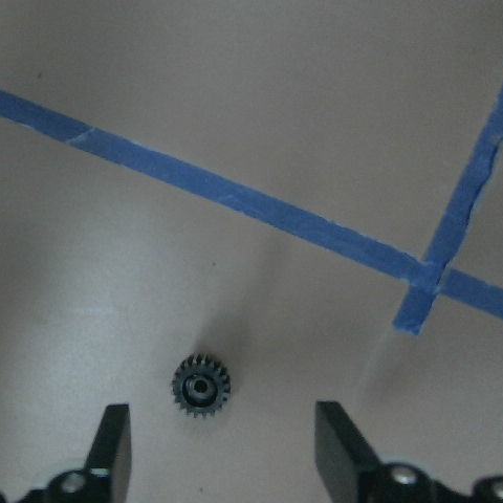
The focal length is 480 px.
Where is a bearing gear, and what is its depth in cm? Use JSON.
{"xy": [200, 383], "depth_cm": 18.1}
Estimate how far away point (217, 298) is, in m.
0.183
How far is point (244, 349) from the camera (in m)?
0.182
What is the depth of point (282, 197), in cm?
17.8
